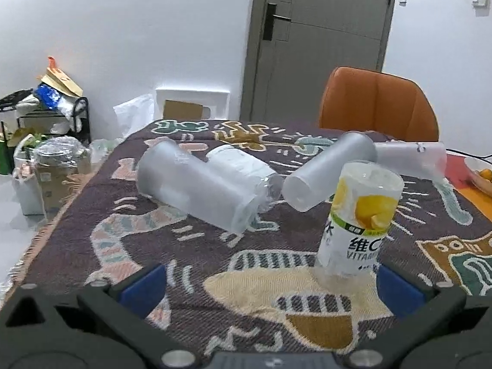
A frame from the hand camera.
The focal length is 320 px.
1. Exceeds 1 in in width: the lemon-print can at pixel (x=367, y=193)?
yes
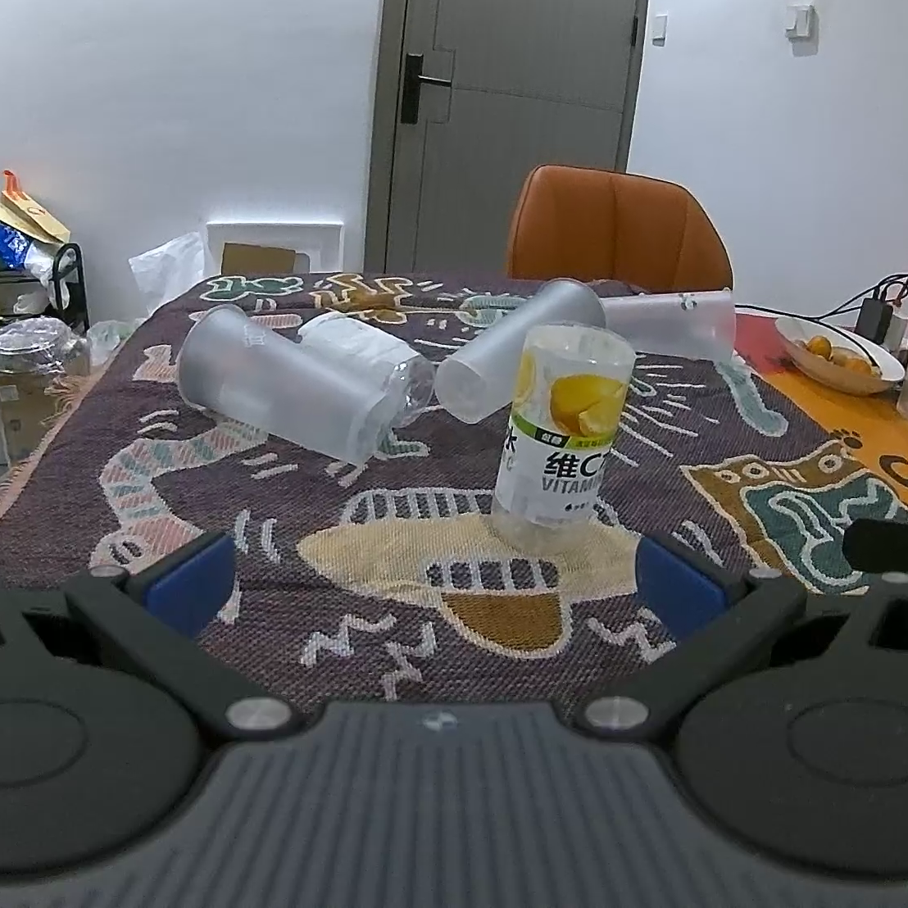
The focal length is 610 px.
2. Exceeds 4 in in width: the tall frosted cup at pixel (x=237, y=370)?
no
